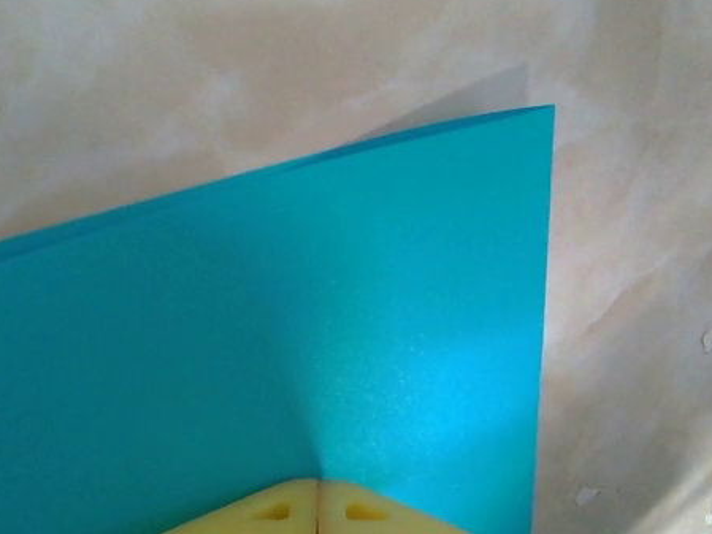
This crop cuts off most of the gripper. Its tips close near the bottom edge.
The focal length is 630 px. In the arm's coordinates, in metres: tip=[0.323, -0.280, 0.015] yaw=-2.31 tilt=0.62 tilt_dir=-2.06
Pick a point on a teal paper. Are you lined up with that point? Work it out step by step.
Teal paper: at (42, 398)
Going straight down, the gripper lands at: (312, 509)
Offset right in the picture ≈ -0.036 m
Offset up in the picture ≈ 0.029 m
Picture right, in the arm's axes = (cos(yaw), sin(yaw)) = (cos(-2.31), sin(-2.31)) = (-0.674, -0.739)
Picture up, in the arm's axes = (-sin(yaw), cos(yaw)) = (0.739, -0.674)
Move = offset right * picture right + offset up * picture up = -0.036 * (-0.674, -0.739) + 0.029 * (0.739, -0.674) = (0.046, 0.007) m
Goal = tip + move = (0.323, -0.280) + (0.046, 0.007) = (0.369, -0.273) m
Length of the move = sqrt(0.046^2 + 0.007^2) = 0.047 m
Lined up (within 0.02 m)? 0.047 >= 0.02, so no
